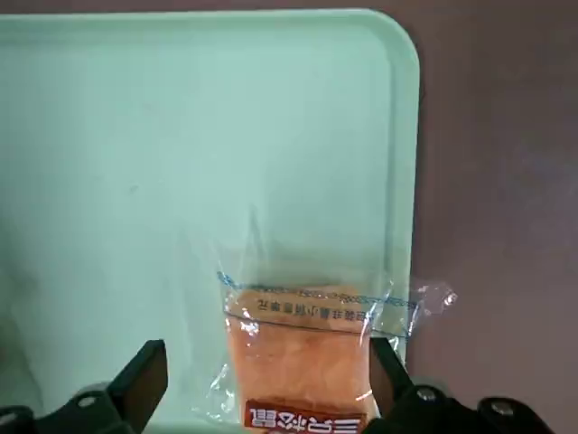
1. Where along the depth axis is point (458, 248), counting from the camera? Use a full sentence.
In this image, the depth of point (458, 248) is roughly 0.214 meters.
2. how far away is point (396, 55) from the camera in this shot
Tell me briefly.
In camera coordinates, point (396, 55) has a depth of 0.193 meters.
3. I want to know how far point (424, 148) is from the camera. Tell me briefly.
The photo places point (424, 148) at a depth of 0.207 meters.
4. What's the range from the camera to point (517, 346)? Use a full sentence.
The estimated depth of point (517, 346) from the camera is 0.221 meters.
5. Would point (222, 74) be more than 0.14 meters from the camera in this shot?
Yes.
